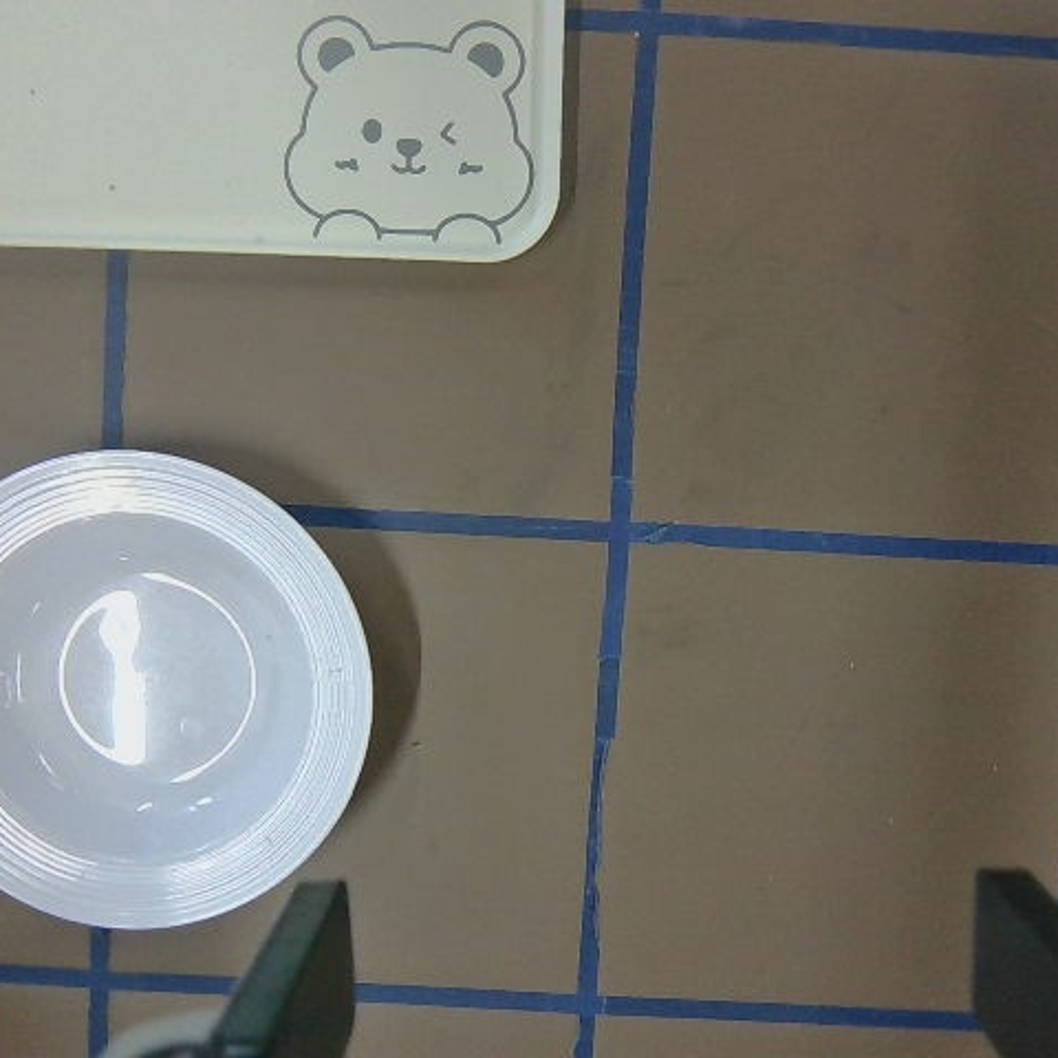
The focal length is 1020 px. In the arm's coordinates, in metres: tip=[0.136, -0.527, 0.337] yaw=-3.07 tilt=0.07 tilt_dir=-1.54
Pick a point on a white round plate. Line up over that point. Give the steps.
White round plate: at (126, 660)
Going straight down, the gripper lands at: (606, 633)
Offset right in the image ~ -0.232 m
Offset up in the image ~ -0.009 m
Image right, in the arm's axes = (cos(yaw), sin(yaw)) = (cos(-3.07), sin(-3.07)) = (-0.997, -0.072)
Image up, in the arm's axes = (-sin(yaw), cos(yaw)) = (0.072, -0.997)
Move = offset right * image right + offset up * image up = -0.232 * (-0.997, -0.072) + (-0.009) * (0.072, -0.997) = (0.231, 0.026) m
New position = tip + move = (0.136, -0.527) + (0.231, 0.026) = (0.367, -0.501) m
Distance to move = sqrt(0.231**2 + 0.026**2) = 0.232 m
Lined up before the move (within 0.02 m)? 0.232 >= 0.02, so no
